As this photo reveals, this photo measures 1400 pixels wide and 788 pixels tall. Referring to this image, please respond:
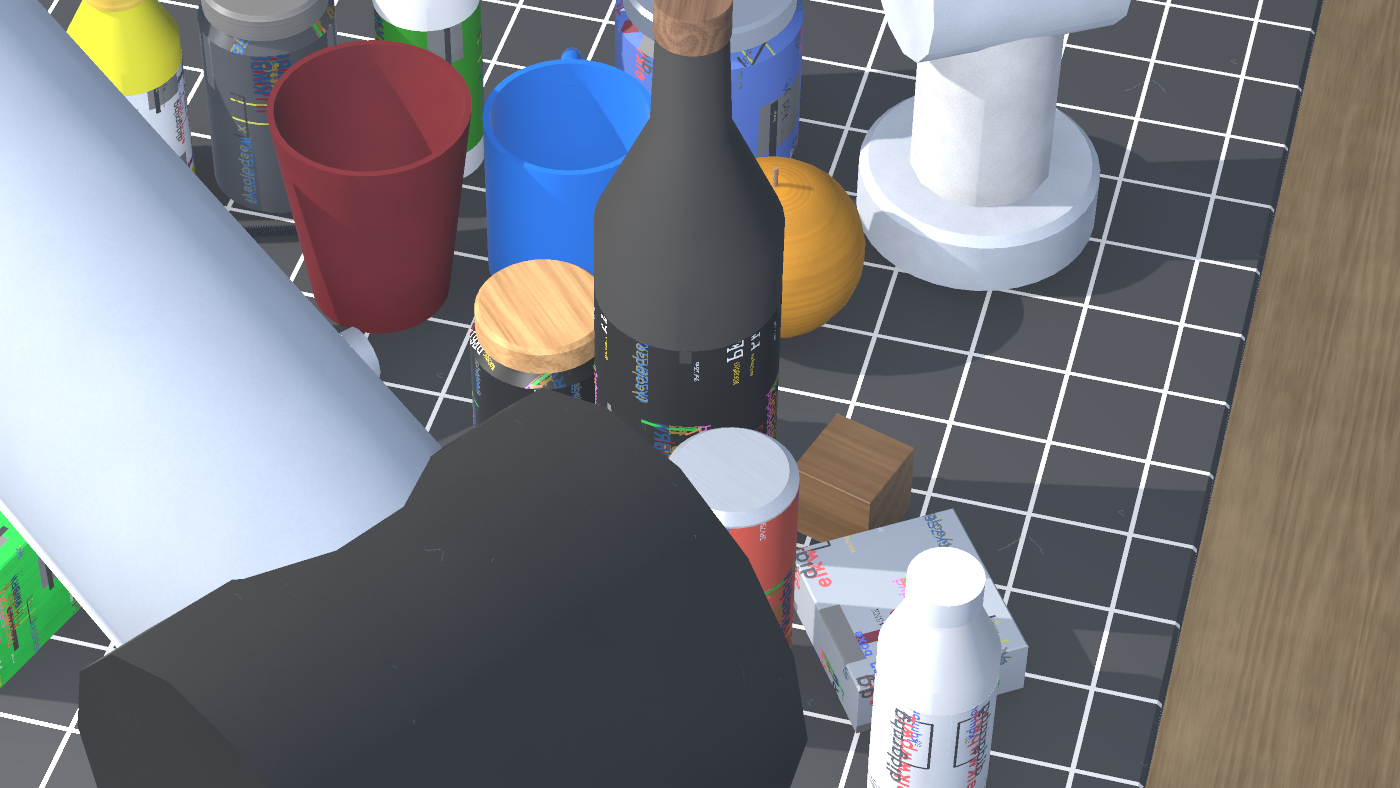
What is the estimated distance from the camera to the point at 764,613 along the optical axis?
0.75 meters

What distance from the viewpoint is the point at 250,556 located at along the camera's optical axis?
0.74 meters

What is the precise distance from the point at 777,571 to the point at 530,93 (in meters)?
0.33

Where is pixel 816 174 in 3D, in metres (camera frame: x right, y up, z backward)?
(0.052, 0.098, -1.636)

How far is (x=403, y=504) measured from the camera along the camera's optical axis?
0.75m

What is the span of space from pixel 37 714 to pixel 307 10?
1.131 feet

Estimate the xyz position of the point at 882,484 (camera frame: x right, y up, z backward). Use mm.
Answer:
(77, -38, -1551)

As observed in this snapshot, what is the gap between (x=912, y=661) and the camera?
140.0 cm

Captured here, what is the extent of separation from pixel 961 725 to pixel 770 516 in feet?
0.36

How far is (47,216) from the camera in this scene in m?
0.77

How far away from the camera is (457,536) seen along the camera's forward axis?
0.74 m

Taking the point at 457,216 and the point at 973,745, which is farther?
the point at 457,216

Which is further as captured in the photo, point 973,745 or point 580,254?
point 580,254

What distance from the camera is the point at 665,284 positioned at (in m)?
1.42

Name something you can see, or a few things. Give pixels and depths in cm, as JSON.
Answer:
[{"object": "bottle", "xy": [935, 679], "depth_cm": 140.0}]

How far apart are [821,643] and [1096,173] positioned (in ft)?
0.99

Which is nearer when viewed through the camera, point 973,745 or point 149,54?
point 973,745

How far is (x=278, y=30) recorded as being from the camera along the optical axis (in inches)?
64.37
